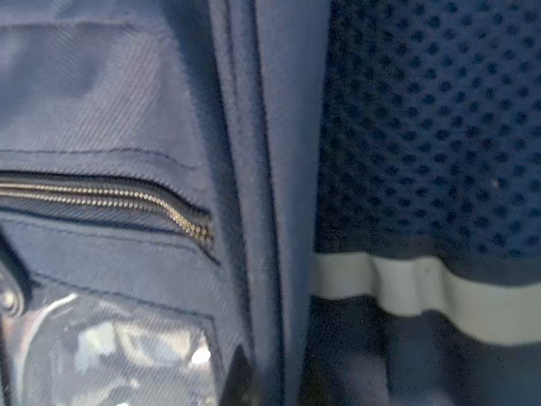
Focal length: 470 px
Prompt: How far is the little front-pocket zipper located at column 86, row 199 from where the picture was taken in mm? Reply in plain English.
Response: Its depth is about 107 mm.

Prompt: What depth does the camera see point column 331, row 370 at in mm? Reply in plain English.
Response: About 103 mm from the camera.

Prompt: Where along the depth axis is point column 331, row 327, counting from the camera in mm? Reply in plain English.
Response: Somewhere near 102 mm.

